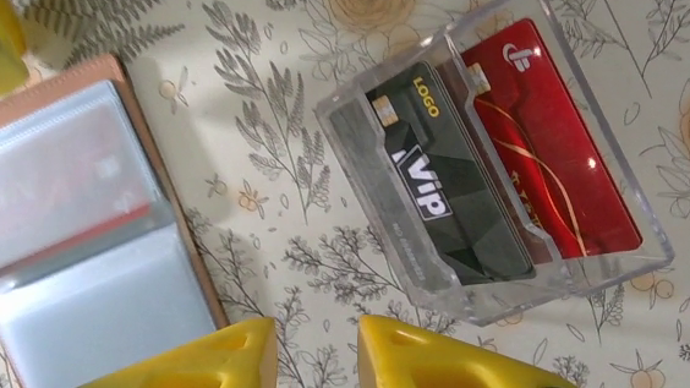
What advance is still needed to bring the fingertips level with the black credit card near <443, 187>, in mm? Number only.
91
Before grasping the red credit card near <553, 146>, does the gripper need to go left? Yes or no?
No.
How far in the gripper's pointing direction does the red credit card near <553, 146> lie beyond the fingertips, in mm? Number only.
80
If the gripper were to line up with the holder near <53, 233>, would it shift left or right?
left
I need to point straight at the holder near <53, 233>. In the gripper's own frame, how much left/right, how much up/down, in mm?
119 to the left / 51 down
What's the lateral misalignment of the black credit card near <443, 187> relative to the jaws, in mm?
50 to the right
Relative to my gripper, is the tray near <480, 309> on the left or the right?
right
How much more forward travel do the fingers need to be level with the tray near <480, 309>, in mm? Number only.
73
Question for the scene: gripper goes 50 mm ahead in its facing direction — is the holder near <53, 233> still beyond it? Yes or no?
Yes.
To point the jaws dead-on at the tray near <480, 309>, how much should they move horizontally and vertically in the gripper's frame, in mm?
65 to the right / 60 down
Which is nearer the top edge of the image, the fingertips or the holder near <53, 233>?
The holder near <53, 233>.
